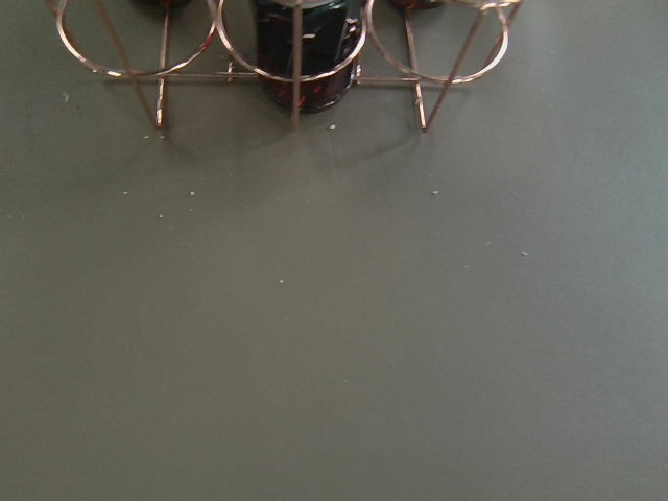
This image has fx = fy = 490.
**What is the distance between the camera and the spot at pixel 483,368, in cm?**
About 29.3 cm

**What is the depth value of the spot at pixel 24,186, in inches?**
About 11.8 in

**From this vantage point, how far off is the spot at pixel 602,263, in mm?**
About 321 mm

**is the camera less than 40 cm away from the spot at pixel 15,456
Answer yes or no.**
Yes

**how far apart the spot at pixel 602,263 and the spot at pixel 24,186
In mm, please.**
About 373 mm

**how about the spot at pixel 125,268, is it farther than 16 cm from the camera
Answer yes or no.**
Yes

